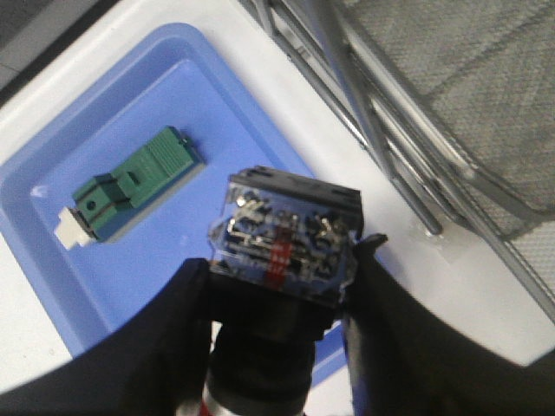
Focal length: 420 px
Is it point column 191, row 163 or point column 319, row 339 that's closer to the camera?
Point column 319, row 339.
which is nearer, point column 241, row 276 or point column 330, row 334
Point column 241, row 276.
I need to know which of point column 151, row 379 and point column 192, row 271 is farther from the camera.
Point column 192, row 271.
Based on this photo, what's the distance between point column 96, row 352 and point column 319, row 339?
54 mm.
If I drew a straight line from point column 151, row 379 to point column 330, row 334, how long would it be?
299 mm.
So how far away from us is point column 96, row 352 in this picture?
73 mm.
